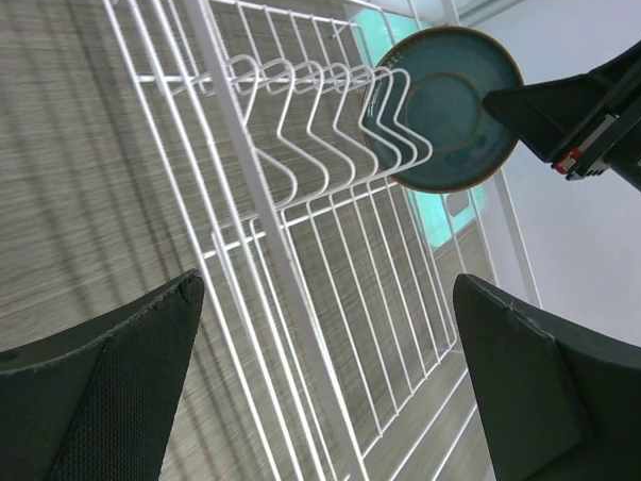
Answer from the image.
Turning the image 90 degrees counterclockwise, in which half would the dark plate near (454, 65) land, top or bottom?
top

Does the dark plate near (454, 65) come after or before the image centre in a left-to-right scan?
after

